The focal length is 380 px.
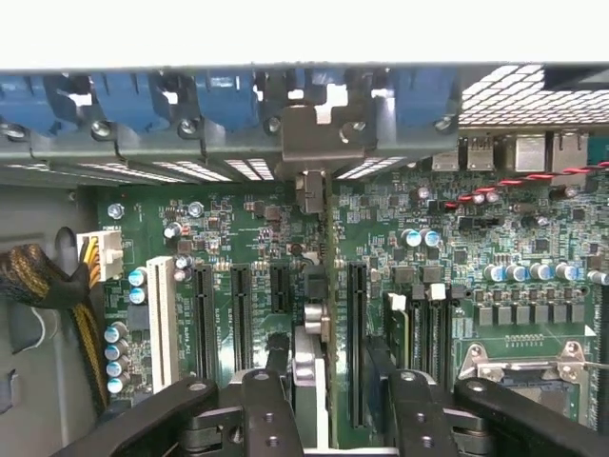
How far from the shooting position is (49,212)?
168 millimetres

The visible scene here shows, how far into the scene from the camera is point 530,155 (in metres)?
0.174

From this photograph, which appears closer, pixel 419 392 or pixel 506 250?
pixel 419 392

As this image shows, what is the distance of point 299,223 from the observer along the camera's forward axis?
200 mm

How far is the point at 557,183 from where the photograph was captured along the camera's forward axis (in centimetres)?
17.4

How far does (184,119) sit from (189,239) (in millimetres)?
120

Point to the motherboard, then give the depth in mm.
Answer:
(477,248), 204 mm

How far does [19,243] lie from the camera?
0.149 m

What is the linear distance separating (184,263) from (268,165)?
3.61 inches

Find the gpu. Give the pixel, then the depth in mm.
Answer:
(311,358), 143 mm

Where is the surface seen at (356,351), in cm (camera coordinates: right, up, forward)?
(2.9, -6.4, 20.2)

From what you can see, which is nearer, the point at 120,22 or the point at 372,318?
the point at 120,22

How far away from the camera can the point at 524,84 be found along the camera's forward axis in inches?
4.30

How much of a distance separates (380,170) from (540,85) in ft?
0.200

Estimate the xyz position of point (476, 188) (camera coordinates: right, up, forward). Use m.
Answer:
(0.093, 0.024, 0.201)

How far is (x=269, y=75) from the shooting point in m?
0.082

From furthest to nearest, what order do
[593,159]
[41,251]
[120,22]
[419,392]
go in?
[593,159], [41,251], [419,392], [120,22]

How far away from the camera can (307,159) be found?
8.9 cm

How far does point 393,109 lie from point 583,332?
0.661 ft
